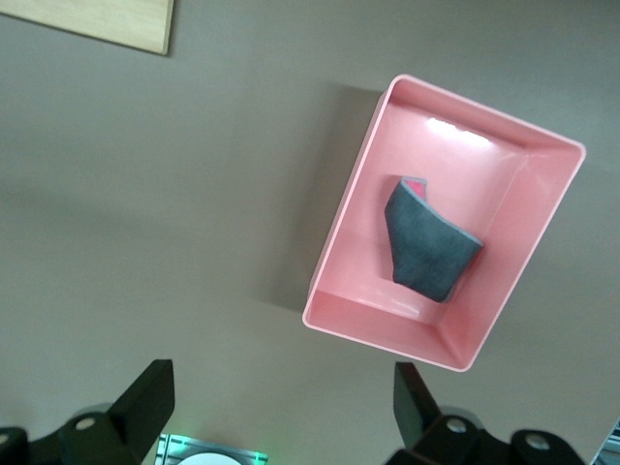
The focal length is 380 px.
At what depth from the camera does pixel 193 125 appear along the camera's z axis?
1.663 ft

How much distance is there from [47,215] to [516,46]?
687mm

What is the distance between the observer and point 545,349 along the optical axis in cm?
61.3

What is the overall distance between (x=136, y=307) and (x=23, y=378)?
24.1cm

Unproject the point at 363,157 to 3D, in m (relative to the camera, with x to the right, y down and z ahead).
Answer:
(0.058, -0.087, 0.424)

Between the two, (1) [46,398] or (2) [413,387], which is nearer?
(2) [413,387]

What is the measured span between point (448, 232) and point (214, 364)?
0.42 metres

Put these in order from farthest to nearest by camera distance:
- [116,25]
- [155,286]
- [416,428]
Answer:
[155,286]
[116,25]
[416,428]

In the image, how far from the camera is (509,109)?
0.51 m

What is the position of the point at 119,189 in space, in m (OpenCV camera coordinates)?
(-0.274, -0.064, 0.530)

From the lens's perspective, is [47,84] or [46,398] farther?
[46,398]

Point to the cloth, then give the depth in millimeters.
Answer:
[426, 240], 538 millimeters

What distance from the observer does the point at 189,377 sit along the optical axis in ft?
2.04

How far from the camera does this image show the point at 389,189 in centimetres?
53.7

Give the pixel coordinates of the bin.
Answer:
(342, 242)

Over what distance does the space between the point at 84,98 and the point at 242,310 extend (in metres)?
0.37

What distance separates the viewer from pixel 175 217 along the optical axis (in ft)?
1.78

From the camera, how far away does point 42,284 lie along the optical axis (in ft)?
1.87

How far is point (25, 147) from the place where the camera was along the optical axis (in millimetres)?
511
